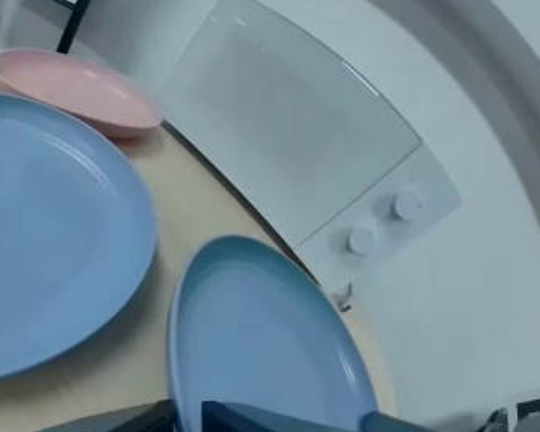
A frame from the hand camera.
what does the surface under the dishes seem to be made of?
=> it looks like light-colored wood or a wood-look laminate.
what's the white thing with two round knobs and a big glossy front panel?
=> looks like a microwave
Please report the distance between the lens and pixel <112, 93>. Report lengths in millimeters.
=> 354 mm
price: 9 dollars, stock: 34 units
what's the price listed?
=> 9 dollars
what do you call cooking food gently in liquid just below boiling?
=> simmering
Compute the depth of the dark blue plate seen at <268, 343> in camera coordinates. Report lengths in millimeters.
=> 182 mm
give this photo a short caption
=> colorful dishes by a white appliance
